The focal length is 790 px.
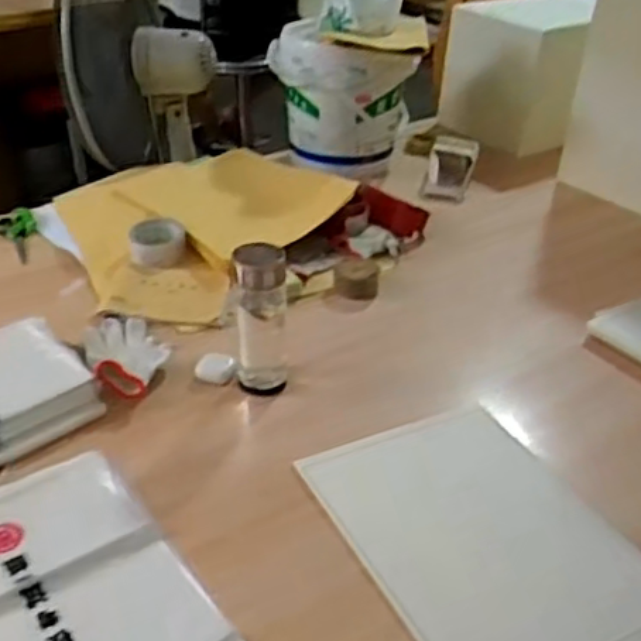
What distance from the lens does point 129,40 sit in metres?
1.533

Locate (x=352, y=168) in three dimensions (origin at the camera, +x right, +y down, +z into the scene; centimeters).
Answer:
(6.2, -29.3, 157.2)

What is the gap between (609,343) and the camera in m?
1.109

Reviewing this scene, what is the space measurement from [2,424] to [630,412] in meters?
0.782

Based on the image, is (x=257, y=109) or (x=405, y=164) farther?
(x=257, y=109)

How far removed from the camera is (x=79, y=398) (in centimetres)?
92.6

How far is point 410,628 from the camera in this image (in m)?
0.709

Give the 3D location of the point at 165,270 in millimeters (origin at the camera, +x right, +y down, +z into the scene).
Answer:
(-239, -75, 1224)

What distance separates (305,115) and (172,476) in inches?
31.69

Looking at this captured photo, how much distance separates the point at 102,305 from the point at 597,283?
90.5 centimetres

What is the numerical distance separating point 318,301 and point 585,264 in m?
0.622

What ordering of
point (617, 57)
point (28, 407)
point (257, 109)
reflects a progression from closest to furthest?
1. point (28, 407)
2. point (617, 57)
3. point (257, 109)

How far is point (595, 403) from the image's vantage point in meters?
1.078

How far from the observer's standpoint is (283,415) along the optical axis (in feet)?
3.265

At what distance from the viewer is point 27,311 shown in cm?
119.7

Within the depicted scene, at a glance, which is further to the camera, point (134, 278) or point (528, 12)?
point (528, 12)

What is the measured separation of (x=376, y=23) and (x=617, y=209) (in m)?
0.547

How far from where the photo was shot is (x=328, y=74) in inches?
55.21

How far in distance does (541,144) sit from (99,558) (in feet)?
3.797

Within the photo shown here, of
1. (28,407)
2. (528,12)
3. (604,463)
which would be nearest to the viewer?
(28,407)

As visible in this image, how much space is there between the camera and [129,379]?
948mm

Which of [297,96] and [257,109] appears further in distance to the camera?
[257,109]

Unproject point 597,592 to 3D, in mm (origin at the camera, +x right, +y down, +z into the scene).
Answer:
(279, 274, 773)
